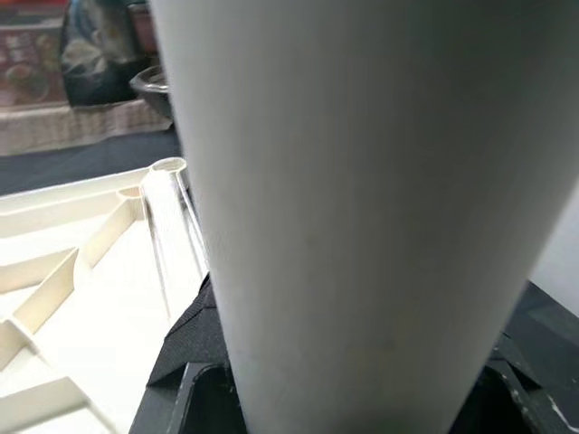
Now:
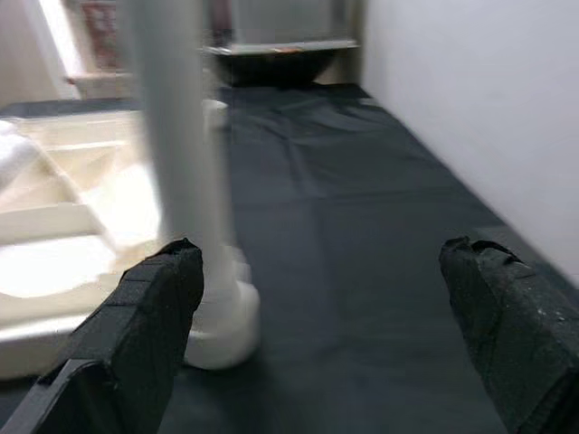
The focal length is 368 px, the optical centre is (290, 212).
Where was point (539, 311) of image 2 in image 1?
on the gripper
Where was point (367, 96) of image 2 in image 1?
hidden
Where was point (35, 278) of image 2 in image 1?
out of view
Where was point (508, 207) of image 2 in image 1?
[565, 279]
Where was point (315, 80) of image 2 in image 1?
hidden
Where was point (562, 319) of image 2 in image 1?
on the gripper
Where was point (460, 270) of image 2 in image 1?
on the gripper
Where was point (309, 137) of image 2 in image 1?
hidden
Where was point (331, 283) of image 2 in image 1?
out of view
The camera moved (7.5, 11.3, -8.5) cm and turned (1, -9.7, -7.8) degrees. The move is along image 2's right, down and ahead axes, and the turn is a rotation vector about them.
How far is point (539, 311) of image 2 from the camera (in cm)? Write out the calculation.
In image 1: it moves with the camera, so can't triangulate
Depth ≈ 6.7 cm
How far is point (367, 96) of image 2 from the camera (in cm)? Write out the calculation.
In image 1: hidden, so can't triangulate
Depth ≈ 79.7 cm
